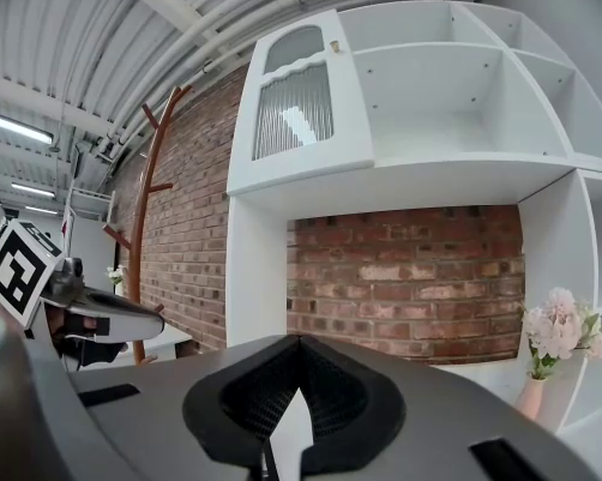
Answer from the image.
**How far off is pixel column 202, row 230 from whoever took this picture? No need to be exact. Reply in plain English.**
Approximately 88 centimetres.

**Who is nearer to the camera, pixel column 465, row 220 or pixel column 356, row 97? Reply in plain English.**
Pixel column 356, row 97 sits closer.

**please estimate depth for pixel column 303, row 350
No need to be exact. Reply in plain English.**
9 centimetres from the camera.

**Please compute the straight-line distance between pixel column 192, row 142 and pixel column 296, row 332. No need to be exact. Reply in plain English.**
Approximately 136 centimetres.

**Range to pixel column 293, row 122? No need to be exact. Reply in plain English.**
It's 33 centimetres away.

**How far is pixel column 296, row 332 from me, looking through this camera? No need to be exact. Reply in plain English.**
Pixel column 296, row 332 sits about 60 centimetres away.

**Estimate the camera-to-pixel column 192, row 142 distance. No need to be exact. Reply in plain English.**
I'd estimate 108 centimetres.

